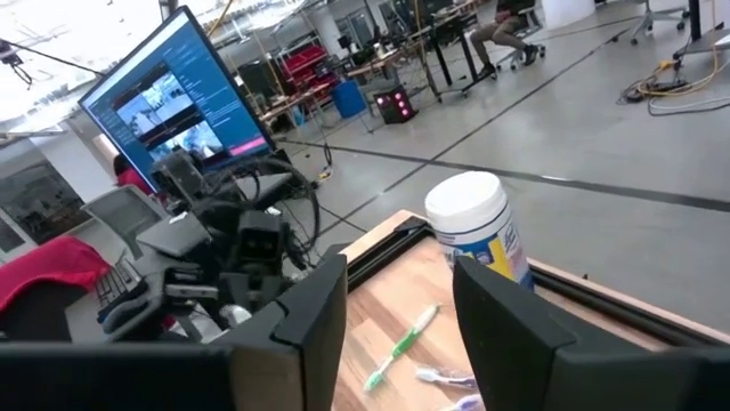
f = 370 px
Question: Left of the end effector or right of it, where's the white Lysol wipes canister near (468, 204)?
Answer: Horizontally, the white Lysol wipes canister near (468, 204) is offset from the gripper to the right.

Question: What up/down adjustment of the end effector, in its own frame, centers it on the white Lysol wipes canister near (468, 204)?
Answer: The TCP, moving up or down in the end effector's frame to center on the white Lysol wipes canister near (468, 204), needs to go 107 millimetres down.

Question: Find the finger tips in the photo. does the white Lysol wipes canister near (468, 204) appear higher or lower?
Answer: The white Lysol wipes canister near (468, 204) is higher in the photo.

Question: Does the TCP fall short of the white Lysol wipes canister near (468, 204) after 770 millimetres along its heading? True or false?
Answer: false

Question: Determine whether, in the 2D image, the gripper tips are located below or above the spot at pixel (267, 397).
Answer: The gripper tips appear above the spot at pixel (267, 397) in the 2D image.

